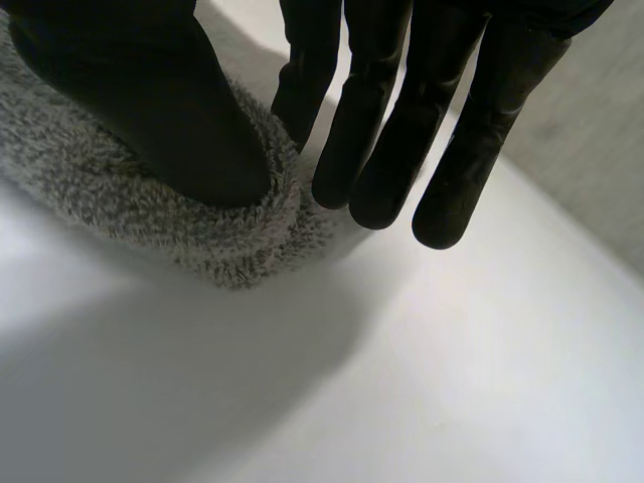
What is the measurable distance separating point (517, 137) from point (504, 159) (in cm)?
3.8

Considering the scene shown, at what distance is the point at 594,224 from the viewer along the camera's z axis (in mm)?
567

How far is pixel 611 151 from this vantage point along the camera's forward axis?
0.53 m

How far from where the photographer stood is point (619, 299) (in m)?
0.46

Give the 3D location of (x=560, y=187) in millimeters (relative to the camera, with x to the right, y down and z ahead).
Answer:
(356, -74, 578)

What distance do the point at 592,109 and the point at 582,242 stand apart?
0.18 metres

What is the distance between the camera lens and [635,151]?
1.697 ft

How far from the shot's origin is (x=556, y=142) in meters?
0.56

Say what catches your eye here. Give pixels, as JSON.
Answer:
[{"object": "towel", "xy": [252, 236]}]

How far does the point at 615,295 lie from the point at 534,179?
0.673ft

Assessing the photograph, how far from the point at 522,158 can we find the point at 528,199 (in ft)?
0.36

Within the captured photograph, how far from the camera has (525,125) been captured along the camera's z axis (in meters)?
0.58

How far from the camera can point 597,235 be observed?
56.8 cm

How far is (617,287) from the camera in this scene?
1.582ft

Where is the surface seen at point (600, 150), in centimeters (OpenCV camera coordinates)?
(38.7, -12.1, 53.9)
